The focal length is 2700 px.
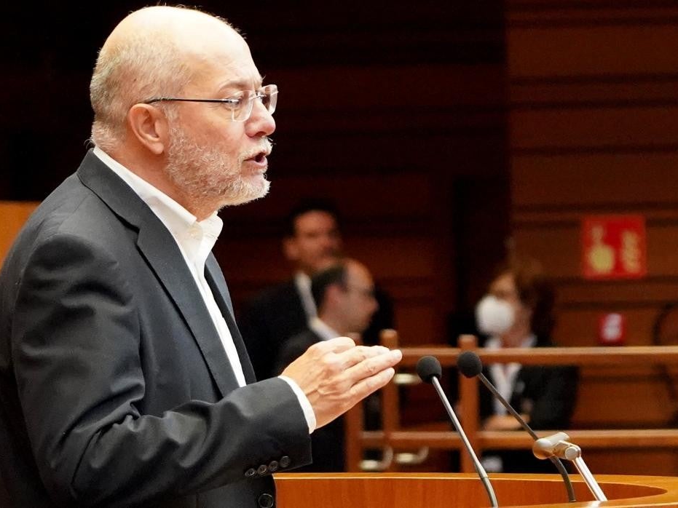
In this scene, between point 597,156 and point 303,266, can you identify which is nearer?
point 303,266

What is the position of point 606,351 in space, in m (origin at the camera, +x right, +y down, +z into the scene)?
(0.93, 0.34, 9.32)

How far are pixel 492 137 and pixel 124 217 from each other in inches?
516

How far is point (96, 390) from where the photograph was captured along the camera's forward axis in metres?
3.49

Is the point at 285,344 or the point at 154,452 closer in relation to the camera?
the point at 154,452

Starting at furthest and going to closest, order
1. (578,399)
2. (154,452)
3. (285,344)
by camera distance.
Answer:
(578,399) > (285,344) > (154,452)

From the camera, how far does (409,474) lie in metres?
4.69

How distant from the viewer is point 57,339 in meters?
3.55

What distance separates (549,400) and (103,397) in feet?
22.9

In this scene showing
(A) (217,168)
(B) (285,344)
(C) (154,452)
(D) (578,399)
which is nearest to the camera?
(C) (154,452)

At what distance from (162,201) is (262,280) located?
1327cm

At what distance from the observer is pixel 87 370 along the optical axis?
3.50 meters

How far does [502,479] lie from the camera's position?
453 cm

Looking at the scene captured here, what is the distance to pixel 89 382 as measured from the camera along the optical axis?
349cm

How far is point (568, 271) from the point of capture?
15030 mm

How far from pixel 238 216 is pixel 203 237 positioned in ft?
42.9

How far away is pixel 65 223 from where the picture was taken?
372 cm

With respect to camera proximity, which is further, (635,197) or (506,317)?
(635,197)

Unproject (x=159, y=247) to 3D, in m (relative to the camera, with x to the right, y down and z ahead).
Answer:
(-0.26, -0.01, 3.95)

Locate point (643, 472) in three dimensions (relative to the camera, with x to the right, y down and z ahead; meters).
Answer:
(1.65, 1.19, 14.63)

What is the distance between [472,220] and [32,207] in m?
9.15

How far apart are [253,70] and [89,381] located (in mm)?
841

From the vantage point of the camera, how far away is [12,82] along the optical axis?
53.4ft
